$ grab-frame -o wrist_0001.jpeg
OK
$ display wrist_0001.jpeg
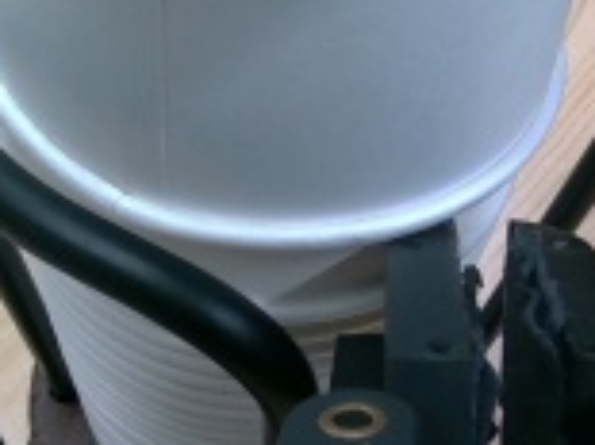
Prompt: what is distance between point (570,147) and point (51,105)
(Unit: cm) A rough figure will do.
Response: 22 centimeters

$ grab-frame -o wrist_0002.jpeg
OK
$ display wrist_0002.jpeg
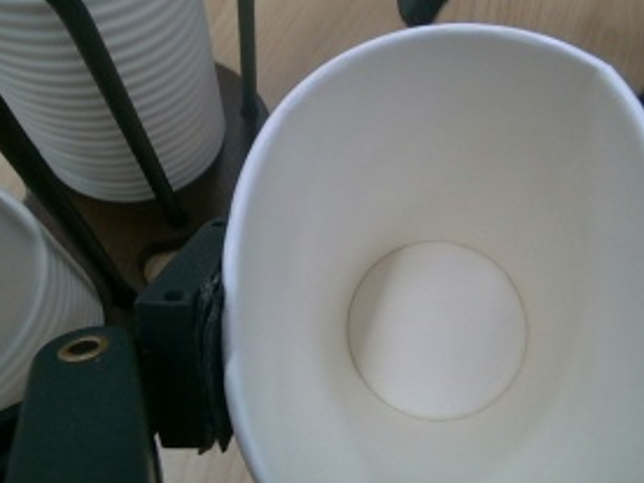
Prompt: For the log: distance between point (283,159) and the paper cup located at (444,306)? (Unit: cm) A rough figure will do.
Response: 8 centimeters

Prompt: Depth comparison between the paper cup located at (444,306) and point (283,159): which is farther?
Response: the paper cup located at (444,306)

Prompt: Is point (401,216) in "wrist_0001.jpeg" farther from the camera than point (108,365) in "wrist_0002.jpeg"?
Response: yes

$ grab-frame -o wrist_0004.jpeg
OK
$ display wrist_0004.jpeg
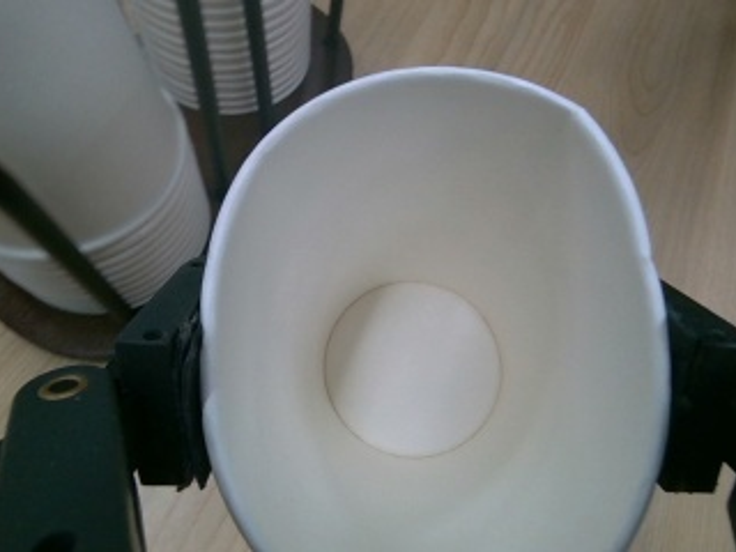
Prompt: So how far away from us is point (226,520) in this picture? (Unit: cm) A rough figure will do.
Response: 17 centimeters

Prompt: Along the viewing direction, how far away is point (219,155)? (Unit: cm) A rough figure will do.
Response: 18 centimeters

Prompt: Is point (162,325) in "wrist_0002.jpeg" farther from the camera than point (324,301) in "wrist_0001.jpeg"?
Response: no

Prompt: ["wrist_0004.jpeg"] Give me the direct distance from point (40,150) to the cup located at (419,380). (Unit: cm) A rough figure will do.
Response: 11 centimeters

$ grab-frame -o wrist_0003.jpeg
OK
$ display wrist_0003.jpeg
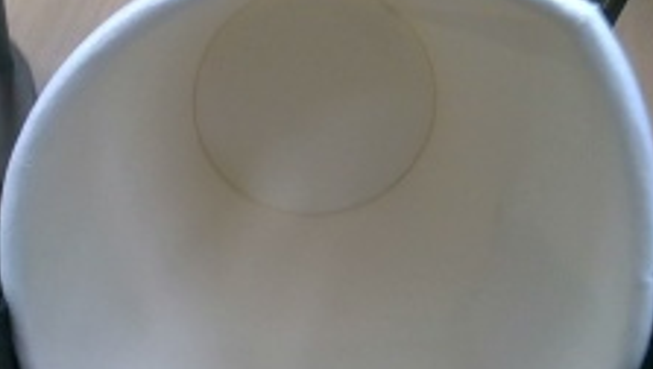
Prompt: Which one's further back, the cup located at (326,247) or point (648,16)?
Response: point (648,16)

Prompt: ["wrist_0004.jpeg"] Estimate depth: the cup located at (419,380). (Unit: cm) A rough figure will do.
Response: 15 centimeters

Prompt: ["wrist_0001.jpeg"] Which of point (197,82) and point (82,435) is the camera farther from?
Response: point (82,435)

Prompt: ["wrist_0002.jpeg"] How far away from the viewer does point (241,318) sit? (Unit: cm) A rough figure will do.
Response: 8 centimeters

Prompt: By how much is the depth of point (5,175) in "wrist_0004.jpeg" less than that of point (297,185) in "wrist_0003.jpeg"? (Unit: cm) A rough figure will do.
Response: 4 centimeters

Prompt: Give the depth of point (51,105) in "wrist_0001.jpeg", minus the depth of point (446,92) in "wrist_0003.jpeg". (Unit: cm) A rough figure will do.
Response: -4 centimeters

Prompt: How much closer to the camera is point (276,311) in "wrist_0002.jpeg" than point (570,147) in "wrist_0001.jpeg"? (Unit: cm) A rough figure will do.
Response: 18 centimeters

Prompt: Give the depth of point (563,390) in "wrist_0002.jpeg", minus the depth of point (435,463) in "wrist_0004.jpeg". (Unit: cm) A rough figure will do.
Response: -3 centimeters

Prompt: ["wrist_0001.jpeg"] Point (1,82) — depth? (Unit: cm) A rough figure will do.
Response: 9 centimeters

